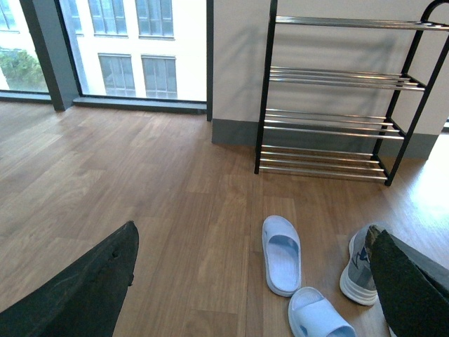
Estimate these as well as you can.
1. open gripper how much for the slipper near (281, 245)? Reply in plain English.
Somewhere near 88 mm.
2. Which one is farther, camera-wise: the slipper near (281, 245) or the rack near (337, 164)? Reply in plain English.
Farther: the rack
3. If I drew a straight line from the rack near (337, 164) to the slipper near (281, 245), how long would it be? Reply in plain English.
They're about 529 mm apart.
